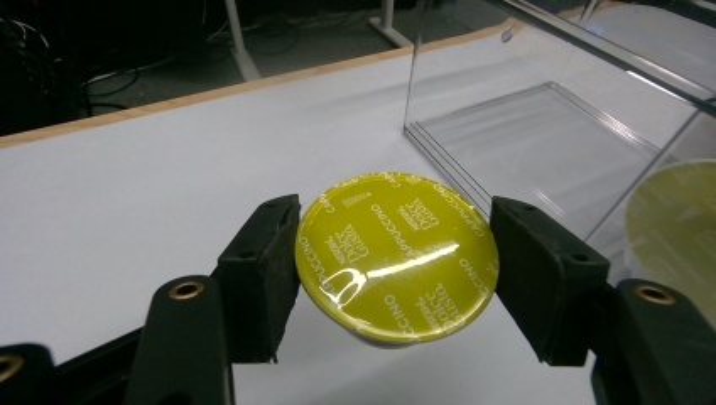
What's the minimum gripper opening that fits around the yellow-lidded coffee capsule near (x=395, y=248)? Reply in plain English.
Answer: The width of the yellow-lidded coffee capsule near (x=395, y=248) is 5.2cm.
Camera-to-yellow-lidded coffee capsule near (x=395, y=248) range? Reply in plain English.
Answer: From where the picture was taken, the yellow-lidded coffee capsule near (x=395, y=248) is about 9.6cm away.
